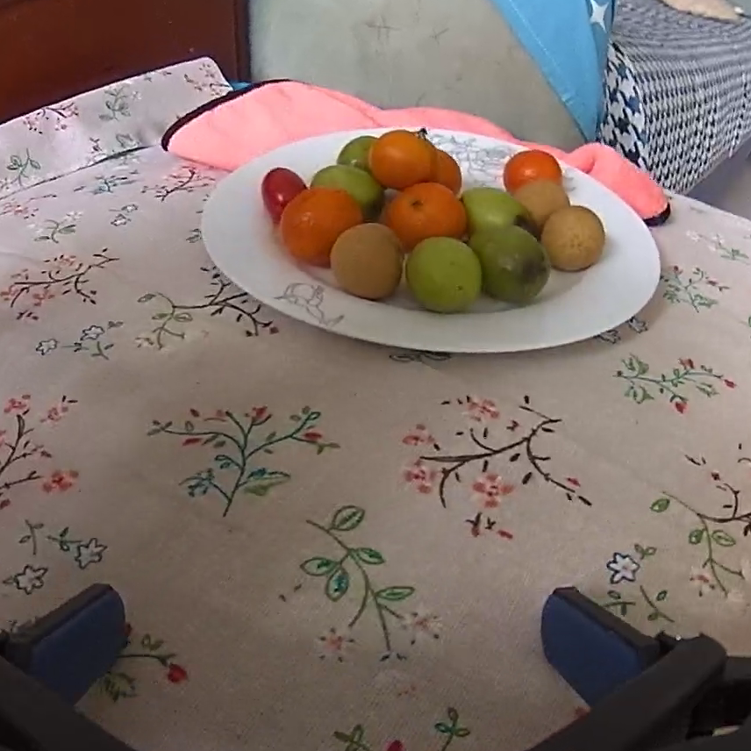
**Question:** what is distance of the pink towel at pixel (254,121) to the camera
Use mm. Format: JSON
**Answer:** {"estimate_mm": 362}

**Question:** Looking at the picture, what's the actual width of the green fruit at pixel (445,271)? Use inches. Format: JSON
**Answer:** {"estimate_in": 1.1}

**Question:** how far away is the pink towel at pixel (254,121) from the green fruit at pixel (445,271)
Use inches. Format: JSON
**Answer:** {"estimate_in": 8.3}

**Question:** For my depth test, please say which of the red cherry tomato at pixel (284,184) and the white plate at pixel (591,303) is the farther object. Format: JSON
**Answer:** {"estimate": "red cherry tomato"}

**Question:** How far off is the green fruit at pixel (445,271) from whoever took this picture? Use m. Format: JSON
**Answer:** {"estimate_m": 0.222}

